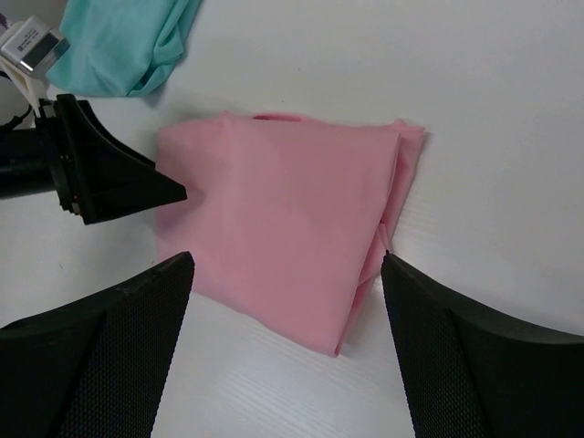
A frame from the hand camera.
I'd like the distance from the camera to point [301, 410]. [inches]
roughly 12.1 in

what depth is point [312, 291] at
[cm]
roughly 28.3 cm

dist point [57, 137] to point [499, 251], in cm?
roughly 35.9 cm

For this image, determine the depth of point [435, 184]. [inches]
roughly 11.9 in

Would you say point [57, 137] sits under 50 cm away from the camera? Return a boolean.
true

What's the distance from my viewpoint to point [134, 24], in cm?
roughly 43.6 cm

